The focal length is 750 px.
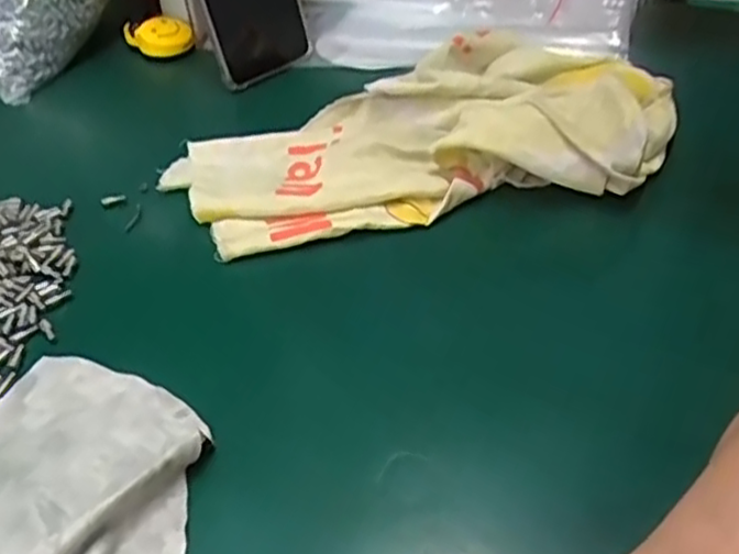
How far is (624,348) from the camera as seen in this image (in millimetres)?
415

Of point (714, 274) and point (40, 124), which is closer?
point (714, 274)

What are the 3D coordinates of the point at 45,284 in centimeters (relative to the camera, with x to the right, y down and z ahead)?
(-17.0, 0.4, 39.1)

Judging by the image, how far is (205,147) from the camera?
47.2cm

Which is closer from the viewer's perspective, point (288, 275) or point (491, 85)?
point (288, 275)

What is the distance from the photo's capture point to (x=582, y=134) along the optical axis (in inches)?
16.04

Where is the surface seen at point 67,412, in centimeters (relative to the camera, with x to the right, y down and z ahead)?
(-13.2, 6.0, 32.7)

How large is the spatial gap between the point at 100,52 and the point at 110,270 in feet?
0.781

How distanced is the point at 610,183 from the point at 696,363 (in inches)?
4.30

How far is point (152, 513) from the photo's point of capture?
11.39 inches

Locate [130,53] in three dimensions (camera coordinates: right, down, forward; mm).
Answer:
(-194, -181, 604)

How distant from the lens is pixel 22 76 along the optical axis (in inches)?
22.00

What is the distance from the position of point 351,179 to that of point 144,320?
15.7cm

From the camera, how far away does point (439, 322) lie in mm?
437

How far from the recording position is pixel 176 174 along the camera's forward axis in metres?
0.452

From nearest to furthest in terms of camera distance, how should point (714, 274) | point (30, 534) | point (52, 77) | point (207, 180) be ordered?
1. point (30, 534)
2. point (714, 274)
3. point (207, 180)
4. point (52, 77)

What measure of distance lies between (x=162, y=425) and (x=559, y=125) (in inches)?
10.31

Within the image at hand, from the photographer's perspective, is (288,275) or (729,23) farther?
(729,23)

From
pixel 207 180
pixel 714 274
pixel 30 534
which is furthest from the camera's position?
pixel 207 180

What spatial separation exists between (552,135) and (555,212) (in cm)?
4.2

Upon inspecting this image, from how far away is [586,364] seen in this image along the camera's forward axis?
1.405 ft

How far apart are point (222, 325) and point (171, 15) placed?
294 mm

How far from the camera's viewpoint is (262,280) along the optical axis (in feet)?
1.420
